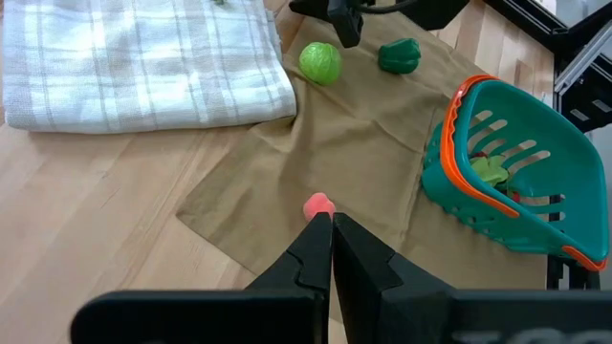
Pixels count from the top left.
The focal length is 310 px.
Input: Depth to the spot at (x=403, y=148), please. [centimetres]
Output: 40.5 centimetres
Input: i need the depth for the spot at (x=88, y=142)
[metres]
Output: 0.278 metres
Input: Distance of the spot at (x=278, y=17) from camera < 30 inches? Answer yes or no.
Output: yes
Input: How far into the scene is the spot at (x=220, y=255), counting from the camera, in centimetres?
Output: 28.9 centimetres
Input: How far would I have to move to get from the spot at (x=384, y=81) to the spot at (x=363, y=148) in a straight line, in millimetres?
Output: 115 millimetres
